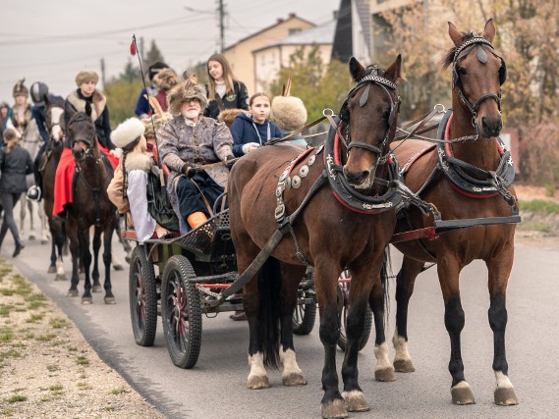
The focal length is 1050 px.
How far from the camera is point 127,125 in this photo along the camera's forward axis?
10.1 m

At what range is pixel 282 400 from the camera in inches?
291

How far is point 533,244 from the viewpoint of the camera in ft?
54.0

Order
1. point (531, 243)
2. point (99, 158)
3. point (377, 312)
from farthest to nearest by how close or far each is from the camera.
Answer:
1. point (531, 243)
2. point (99, 158)
3. point (377, 312)

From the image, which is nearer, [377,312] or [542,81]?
[377,312]

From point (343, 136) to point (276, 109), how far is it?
116 inches

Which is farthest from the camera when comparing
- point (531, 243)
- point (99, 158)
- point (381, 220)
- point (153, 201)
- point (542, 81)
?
point (542, 81)

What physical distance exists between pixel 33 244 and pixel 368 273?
1344 cm

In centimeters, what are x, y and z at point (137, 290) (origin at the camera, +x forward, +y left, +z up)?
(1000, 136, -78)

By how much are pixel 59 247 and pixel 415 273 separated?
7503mm

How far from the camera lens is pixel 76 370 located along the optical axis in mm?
8551

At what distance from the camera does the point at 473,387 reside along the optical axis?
750cm

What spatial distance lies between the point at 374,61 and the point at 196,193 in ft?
108

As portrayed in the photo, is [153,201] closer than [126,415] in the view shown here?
No

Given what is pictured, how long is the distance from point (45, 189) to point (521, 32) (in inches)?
660

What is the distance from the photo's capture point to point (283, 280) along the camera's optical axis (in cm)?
817

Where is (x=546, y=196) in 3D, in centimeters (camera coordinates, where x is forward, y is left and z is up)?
(2231, -572, 27)

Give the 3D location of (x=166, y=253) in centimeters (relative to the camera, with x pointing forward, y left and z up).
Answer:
(958, 103, -40)

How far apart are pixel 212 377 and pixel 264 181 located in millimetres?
1646

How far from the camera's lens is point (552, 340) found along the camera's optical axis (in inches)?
357

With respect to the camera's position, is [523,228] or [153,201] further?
[523,228]

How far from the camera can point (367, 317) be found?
8.62 meters

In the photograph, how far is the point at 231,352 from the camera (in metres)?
9.29
